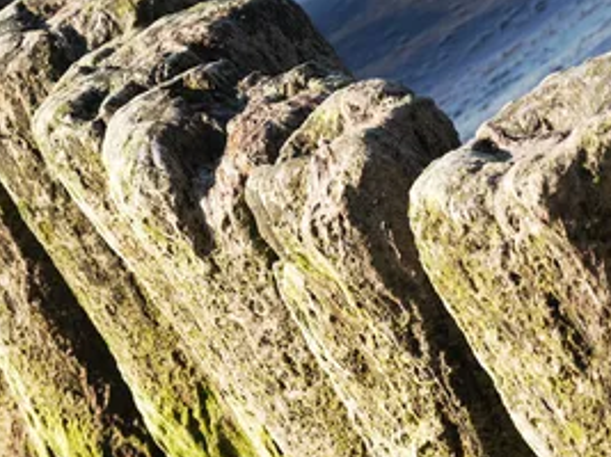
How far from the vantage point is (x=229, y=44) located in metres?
4.13

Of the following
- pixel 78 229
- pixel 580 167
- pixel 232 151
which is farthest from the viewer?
pixel 78 229

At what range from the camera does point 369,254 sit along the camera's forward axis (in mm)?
3422

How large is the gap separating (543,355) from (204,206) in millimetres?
790

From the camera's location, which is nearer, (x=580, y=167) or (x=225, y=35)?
(x=580, y=167)

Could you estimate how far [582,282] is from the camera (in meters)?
3.12

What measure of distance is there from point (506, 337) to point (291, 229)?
0.45m

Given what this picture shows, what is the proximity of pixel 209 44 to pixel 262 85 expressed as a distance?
0.22m

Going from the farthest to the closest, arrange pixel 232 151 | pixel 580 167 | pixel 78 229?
pixel 78 229 → pixel 232 151 → pixel 580 167

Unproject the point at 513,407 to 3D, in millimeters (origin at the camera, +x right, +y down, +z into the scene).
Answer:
(348, 301, 3394)

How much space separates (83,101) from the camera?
157 inches

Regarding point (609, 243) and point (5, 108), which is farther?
point (5, 108)

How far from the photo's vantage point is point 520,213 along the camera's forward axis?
3069 millimetres

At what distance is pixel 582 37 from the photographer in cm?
755

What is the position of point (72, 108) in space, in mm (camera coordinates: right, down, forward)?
(-468, -241, 3983)

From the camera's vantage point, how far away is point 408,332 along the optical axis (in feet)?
11.6

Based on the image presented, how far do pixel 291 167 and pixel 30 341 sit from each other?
154cm

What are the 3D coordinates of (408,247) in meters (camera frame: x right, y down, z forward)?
(0.18, 0.03, 3.44)

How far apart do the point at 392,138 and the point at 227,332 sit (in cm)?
72

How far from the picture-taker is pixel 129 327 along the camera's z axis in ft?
14.7

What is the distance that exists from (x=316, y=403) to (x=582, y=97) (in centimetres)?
98

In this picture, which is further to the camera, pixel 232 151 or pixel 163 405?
pixel 163 405

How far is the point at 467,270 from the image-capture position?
3.21m
